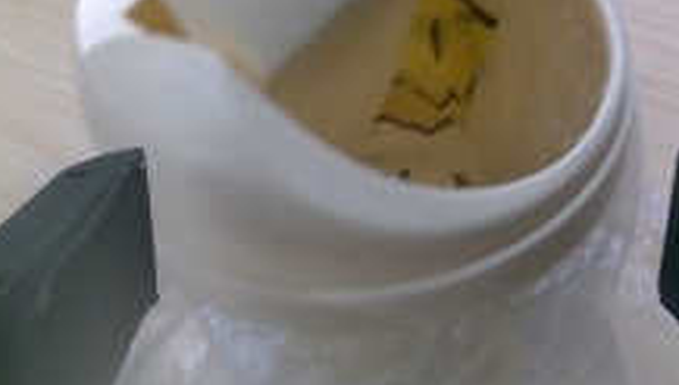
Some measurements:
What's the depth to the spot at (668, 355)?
248 millimeters
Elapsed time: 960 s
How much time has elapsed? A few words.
960 seconds
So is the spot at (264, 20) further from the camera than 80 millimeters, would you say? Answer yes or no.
Yes
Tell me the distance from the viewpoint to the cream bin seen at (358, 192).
120 millimeters
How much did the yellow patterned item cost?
I can't tell its price from the photo.
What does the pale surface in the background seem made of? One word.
Wood
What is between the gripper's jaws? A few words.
A white, round-mouthed container
